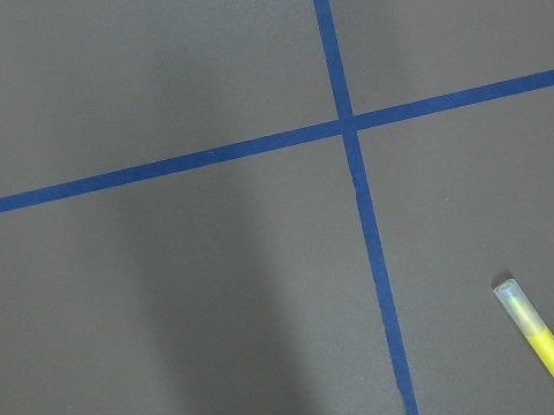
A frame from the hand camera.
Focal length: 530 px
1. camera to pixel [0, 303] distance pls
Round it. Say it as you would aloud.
Thirty-eight centimetres.
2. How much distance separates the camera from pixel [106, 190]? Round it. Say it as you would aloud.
Thirty-seven centimetres.
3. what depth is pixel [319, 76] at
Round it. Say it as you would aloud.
Thirty-five centimetres.
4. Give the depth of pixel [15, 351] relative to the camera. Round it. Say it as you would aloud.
Thirty-nine centimetres.
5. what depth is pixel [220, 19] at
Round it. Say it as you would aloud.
Thirty-five centimetres.
